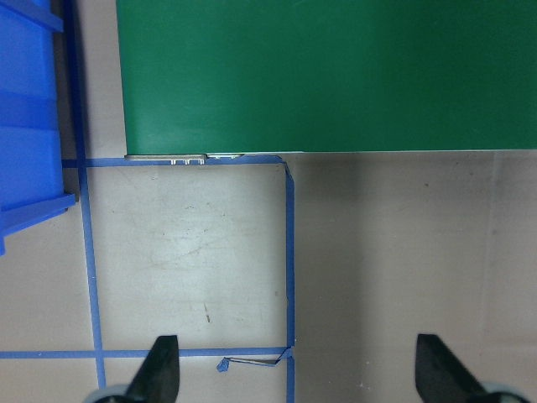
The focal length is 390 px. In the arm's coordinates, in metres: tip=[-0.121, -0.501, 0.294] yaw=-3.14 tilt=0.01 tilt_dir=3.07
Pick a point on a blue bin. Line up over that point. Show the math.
Blue bin: at (32, 196)
Spot straight below the gripper: (279, 222)
Gap right in the image ~ -0.249 m
Gap up in the image ~ 0.041 m
Image right, in the arm's axes = (cos(yaw), sin(yaw)) = (cos(-3.14), sin(-3.14)) = (-1.000, -0.002)
Image up, in the arm's axes = (-sin(yaw), cos(yaw)) = (0.002, -1.000)
Move = gap right * image right + gap up * image up = -0.249 * (-1.000, -0.002) + 0.041 * (0.002, -1.000) = (0.249, -0.041) m
New position = tip + move = (-0.121, -0.501) + (0.249, -0.041) = (0.128, -0.542) m
Distance to move = sqrt(0.249**2 + (-0.041)**2) = 0.252 m
Lined up before moving (within 0.02 m)? 0.252 >= 0.02, so no
